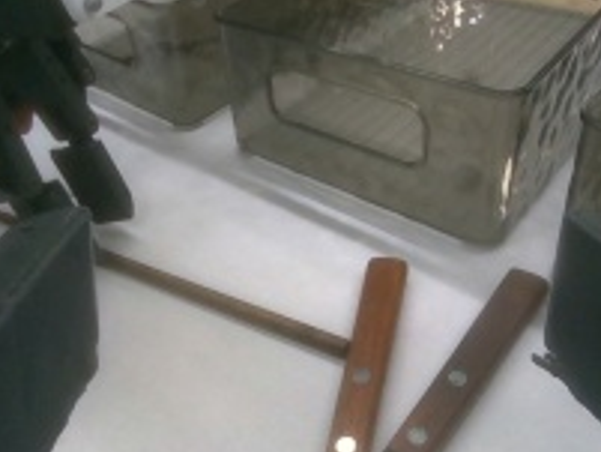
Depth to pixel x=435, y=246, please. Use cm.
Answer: 28.6
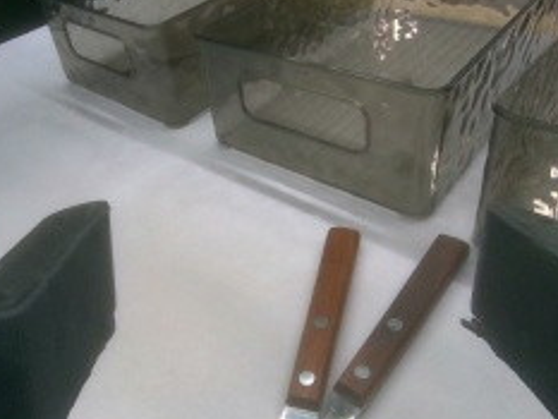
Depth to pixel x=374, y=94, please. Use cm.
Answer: 24.3
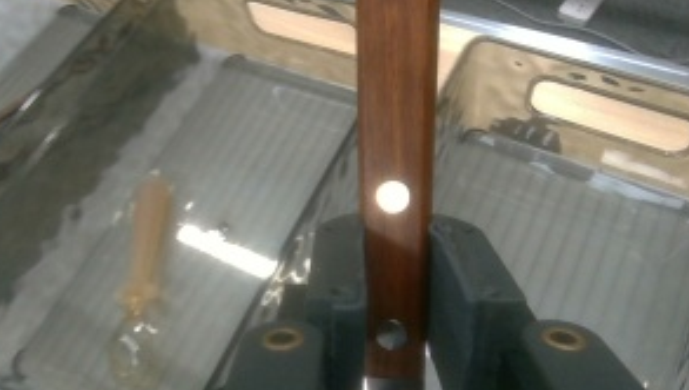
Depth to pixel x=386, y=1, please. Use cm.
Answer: 7.9
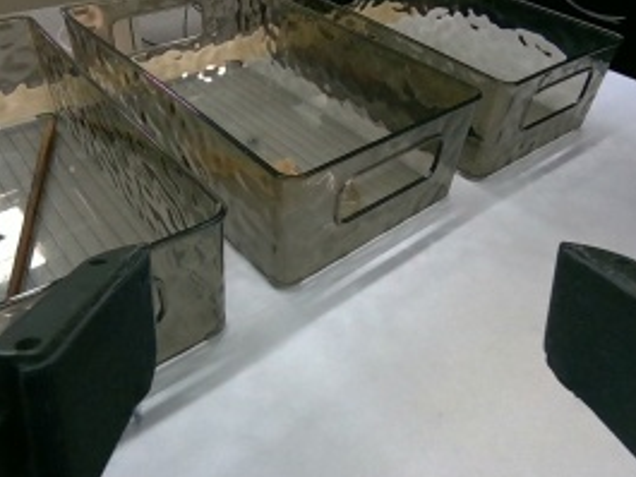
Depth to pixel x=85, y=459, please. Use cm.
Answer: 7.0
